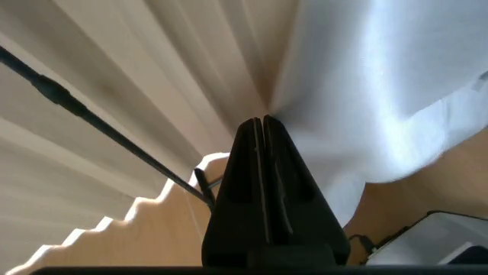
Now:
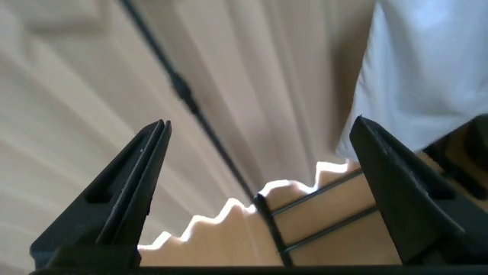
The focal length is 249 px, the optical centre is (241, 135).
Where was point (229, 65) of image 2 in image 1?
[122, 54]
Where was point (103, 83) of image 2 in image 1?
out of view
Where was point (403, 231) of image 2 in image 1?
on the gripper
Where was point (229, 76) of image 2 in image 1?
[126, 65]
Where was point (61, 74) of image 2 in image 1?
out of view
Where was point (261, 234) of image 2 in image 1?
[202, 206]
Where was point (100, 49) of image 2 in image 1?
out of view
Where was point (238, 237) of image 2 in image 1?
[179, 213]
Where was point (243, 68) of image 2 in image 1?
[138, 56]
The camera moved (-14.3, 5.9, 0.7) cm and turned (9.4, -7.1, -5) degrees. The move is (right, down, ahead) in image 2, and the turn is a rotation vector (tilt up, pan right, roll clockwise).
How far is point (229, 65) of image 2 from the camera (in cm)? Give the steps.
In image 1: (122, 54)
Lens distortion: small
With the camera's turn undone = (122, 54) rotated by (-9.4, 7.1, 5) degrees = (167, 92)
Shift in x = 167 - 229 = -62 px
Pixels from centre = 167 - 241 = -74 px
Depth = (focal length * move right - pixels from centre * move ahead) / shift = (249 * (-14.3) - (-74) * 0.7) / (-62) = (-3560.7 - (-51.8)) / (-62) = -3508.9 / (-62) = 56.6 cm
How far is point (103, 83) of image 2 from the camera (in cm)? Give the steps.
In image 1: out of view, so can't triangulate
Depth ~ 46.8 cm
